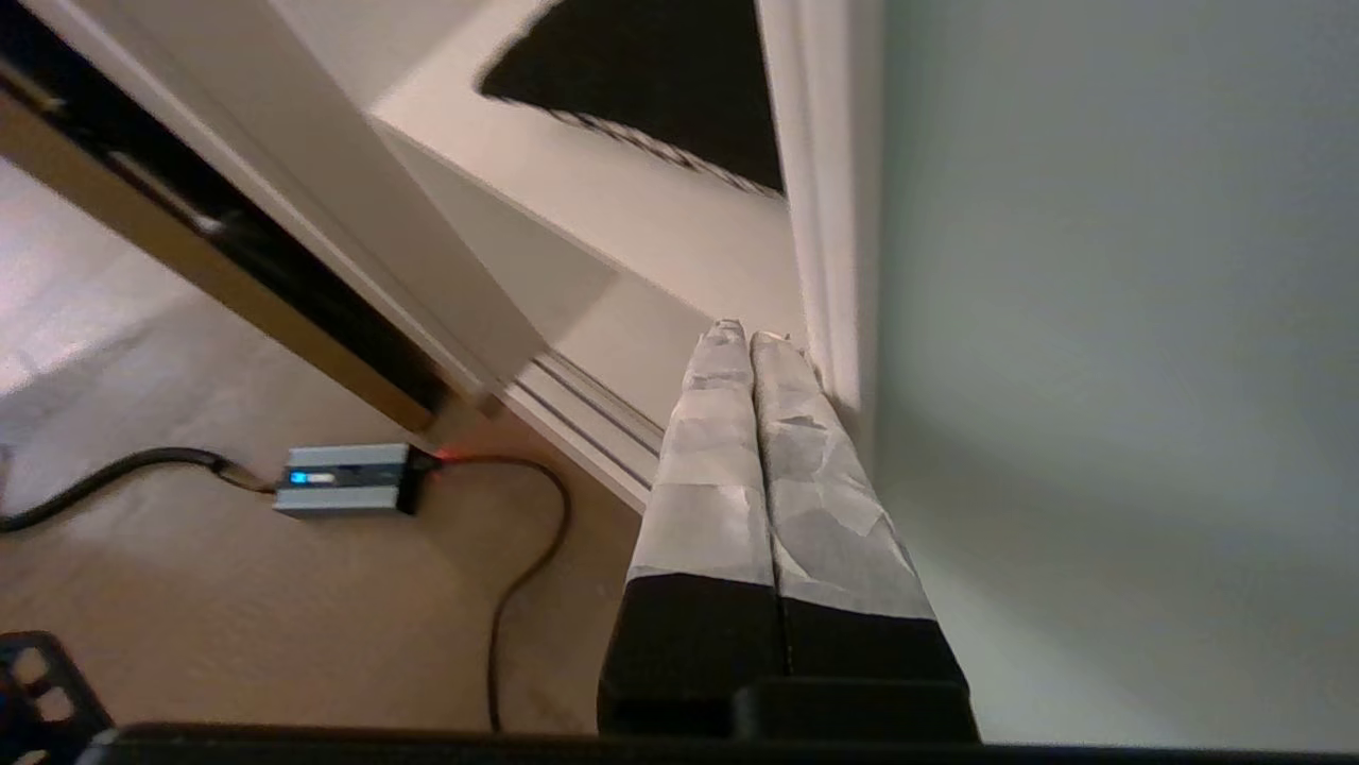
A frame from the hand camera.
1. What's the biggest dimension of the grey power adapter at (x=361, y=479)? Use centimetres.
22.8 cm
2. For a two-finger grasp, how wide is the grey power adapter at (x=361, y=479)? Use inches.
4.3 in
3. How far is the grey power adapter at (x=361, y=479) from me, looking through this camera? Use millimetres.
1037 mm
